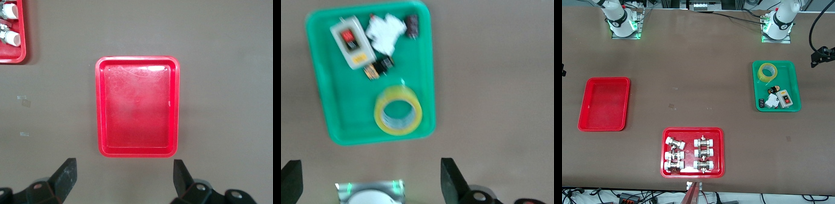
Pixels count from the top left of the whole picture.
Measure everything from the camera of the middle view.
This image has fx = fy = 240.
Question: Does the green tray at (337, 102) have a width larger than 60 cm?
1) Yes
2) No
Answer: 2

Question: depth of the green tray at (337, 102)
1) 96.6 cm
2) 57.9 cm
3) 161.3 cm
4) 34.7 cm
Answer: 2

